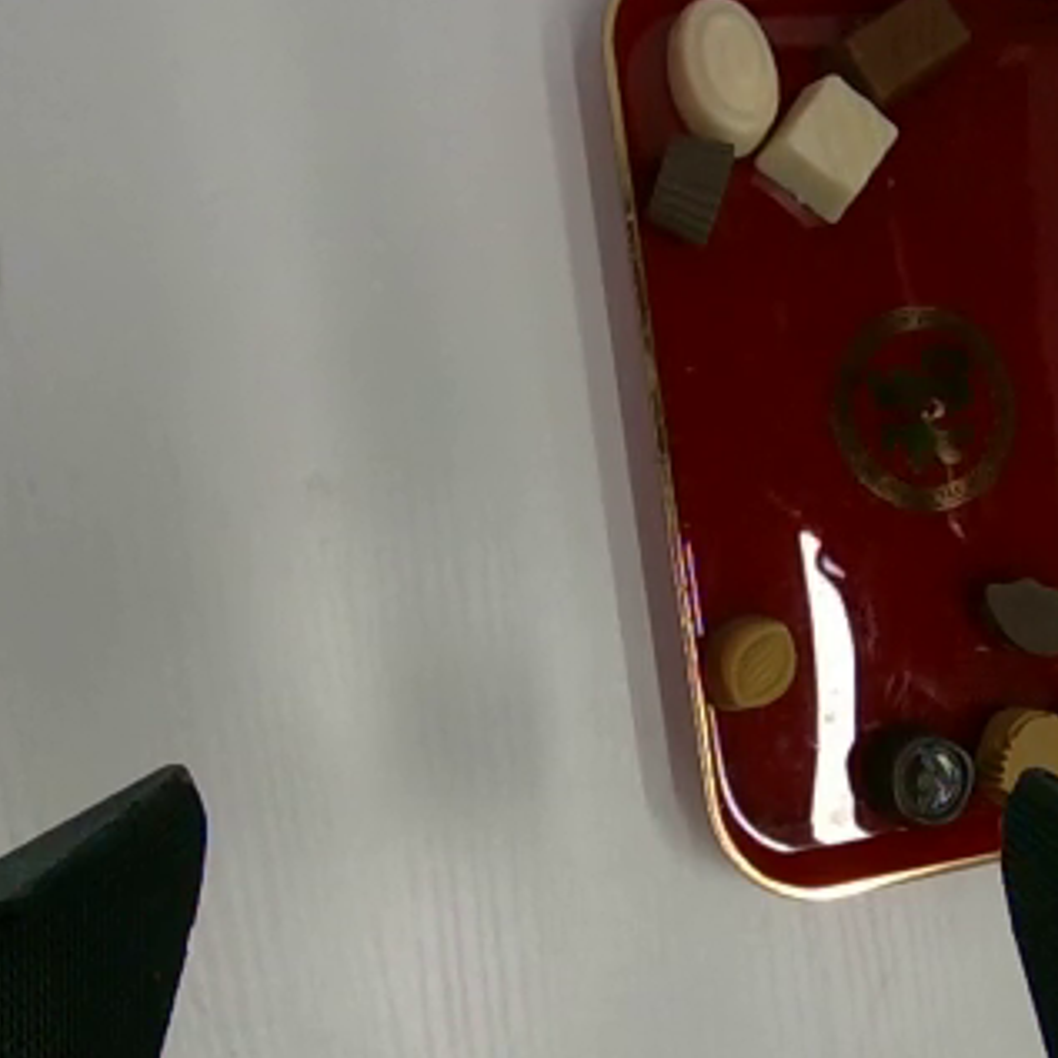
<question>How far would I have to move to get from the glossy red tray at (1022, 251) to the cream square at (832, 141) in a straight line (centimeters)?</question>
<answer>6.7cm</answer>
<question>For a 4.1cm opening, is the cream square at (832, 141) narrow enough? Answer yes or no.</question>
<answer>yes</answer>
